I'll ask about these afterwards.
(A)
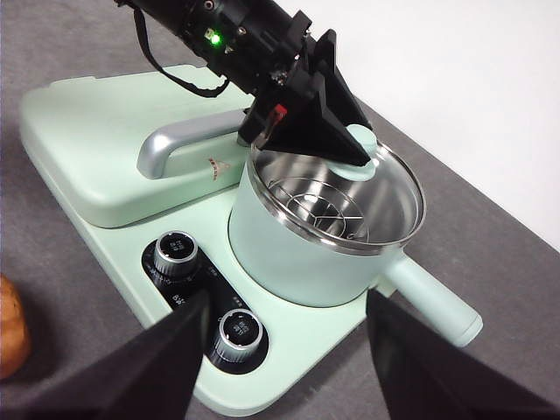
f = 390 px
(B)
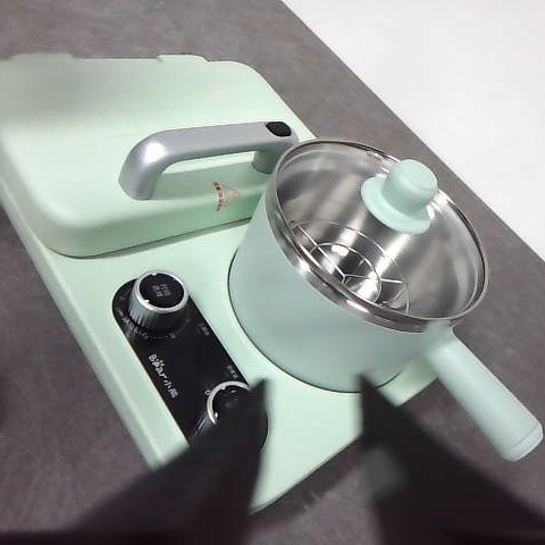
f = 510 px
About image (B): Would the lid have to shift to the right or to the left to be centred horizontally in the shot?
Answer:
left
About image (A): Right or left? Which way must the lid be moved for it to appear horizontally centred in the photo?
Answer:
left
